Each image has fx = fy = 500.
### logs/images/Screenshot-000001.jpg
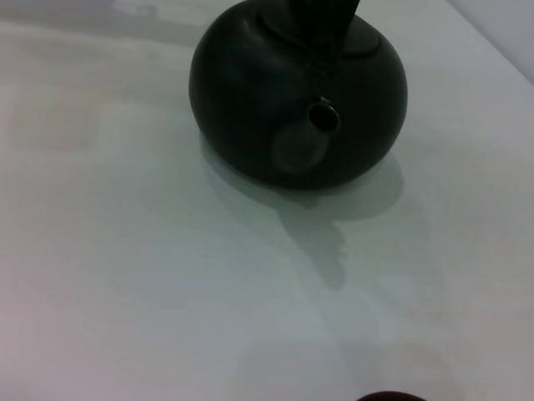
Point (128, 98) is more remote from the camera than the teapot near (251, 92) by 7.4 centimeters.
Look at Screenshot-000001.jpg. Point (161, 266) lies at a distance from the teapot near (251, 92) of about 9.7 centimeters.
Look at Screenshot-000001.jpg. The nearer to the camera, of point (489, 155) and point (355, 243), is point (355, 243).
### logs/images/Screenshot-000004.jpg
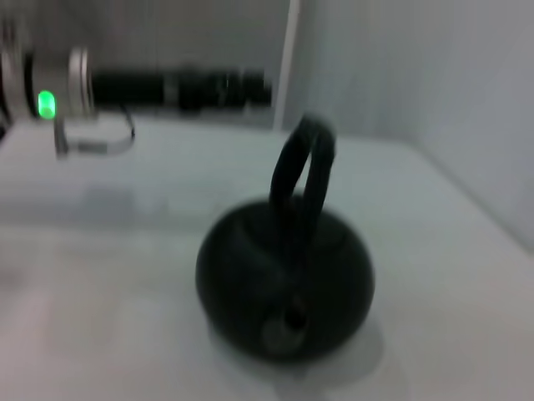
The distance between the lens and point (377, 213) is 56.8 centimeters.
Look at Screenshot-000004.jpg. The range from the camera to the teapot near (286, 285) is 31.1 centimeters.
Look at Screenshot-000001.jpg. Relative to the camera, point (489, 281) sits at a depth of 28.1 centimeters.
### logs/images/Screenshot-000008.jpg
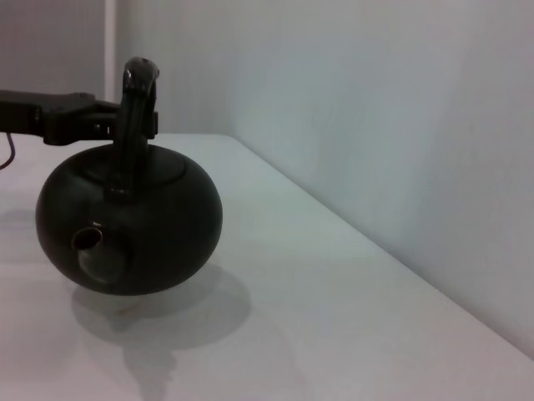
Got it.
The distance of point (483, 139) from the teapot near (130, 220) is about 31.3 centimeters.
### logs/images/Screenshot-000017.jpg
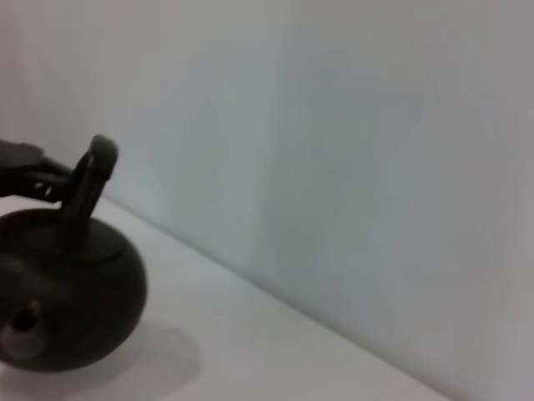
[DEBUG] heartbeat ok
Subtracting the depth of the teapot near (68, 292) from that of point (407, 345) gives 13.8 centimeters.
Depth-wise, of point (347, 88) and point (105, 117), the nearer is point (347, 88).
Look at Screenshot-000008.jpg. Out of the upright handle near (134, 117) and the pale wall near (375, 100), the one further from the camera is the pale wall.
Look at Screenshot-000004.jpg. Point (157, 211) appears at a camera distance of 50.3 centimeters.
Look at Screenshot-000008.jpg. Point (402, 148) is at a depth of 52.9 centimeters.
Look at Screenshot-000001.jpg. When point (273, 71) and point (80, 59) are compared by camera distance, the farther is point (80, 59).
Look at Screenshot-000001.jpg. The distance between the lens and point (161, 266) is 23.5 centimeters.
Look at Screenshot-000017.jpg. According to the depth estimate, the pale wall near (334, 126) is 47.5 centimeters from the camera.
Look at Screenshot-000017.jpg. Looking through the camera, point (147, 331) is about 46.7 centimeters away.
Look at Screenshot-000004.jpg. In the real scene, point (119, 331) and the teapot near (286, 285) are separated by 13.0 centimeters, point to point.
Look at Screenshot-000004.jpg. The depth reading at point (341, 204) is 57.5 centimeters.
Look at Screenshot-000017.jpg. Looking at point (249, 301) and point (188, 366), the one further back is point (249, 301).
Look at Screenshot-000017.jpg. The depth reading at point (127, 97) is 71.4 centimeters.
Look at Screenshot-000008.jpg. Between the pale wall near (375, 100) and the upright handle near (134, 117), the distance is 32.6 centimeters.
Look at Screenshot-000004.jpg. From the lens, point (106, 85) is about 37.6 centimeters away.
